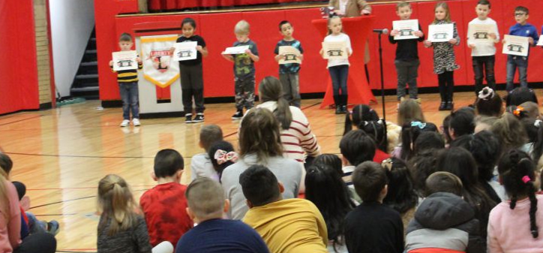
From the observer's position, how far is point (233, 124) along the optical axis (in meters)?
12.9

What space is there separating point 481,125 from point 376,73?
9057mm

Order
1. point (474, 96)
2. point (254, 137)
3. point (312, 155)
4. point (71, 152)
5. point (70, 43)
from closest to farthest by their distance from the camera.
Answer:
point (254, 137), point (312, 155), point (71, 152), point (474, 96), point (70, 43)

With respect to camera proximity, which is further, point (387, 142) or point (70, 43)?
point (70, 43)

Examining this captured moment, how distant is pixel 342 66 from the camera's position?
13100mm

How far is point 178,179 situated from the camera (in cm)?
602

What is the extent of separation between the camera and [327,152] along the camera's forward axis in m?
9.83

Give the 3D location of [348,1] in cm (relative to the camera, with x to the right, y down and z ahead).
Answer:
(107, -172, 1353)

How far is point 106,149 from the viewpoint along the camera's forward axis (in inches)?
447

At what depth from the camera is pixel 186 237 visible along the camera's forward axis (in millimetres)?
4655

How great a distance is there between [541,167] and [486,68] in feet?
28.5

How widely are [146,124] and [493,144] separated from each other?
347 inches

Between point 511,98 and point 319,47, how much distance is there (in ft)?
24.7

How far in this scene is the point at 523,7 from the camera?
44.6 ft

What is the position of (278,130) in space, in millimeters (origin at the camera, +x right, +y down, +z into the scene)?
(43, 23, 5911)

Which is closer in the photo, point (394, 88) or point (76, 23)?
point (394, 88)

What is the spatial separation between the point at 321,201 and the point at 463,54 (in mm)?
10117

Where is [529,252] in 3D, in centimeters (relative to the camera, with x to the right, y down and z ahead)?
(121, 59, 456)

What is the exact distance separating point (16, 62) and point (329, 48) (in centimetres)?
572

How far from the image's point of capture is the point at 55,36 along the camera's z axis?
1755cm

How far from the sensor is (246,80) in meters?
13.6

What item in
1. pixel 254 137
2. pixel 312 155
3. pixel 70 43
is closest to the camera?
pixel 254 137

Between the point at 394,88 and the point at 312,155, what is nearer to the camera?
the point at 312,155
